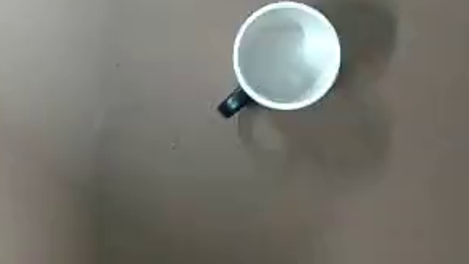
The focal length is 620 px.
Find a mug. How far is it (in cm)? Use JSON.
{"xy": [286, 53], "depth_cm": 61.9}
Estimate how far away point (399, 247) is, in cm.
63.2
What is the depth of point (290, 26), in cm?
60.3
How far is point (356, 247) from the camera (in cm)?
63.2
